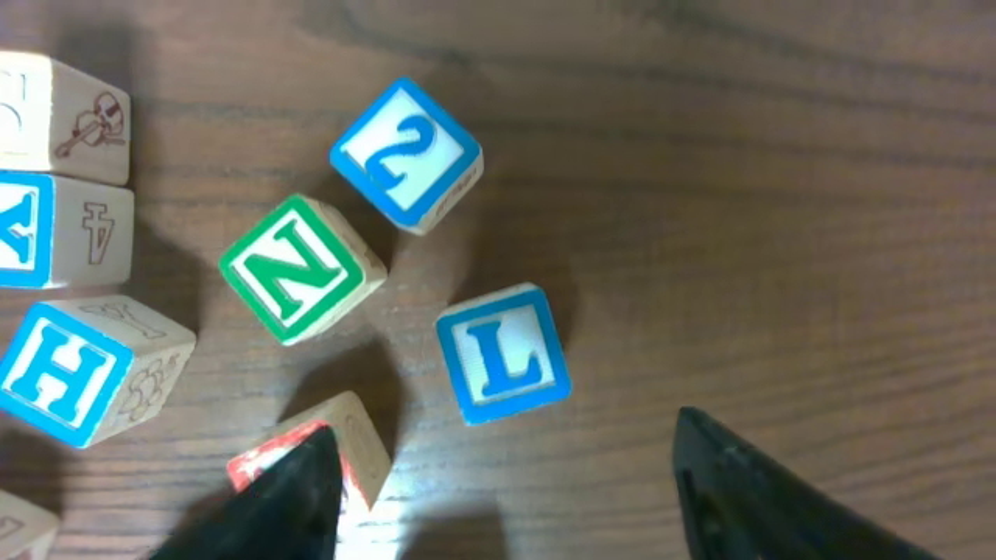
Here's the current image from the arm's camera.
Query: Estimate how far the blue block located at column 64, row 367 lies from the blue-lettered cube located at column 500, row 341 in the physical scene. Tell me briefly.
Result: Estimated: 11.6 cm.
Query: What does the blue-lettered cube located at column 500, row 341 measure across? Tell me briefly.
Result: Roughly 3.0 cm.
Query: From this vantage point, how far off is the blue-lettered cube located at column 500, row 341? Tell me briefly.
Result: Roughly 13.3 cm from the viewpoint.
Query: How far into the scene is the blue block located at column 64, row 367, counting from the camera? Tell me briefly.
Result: Maybe 13.2 cm.
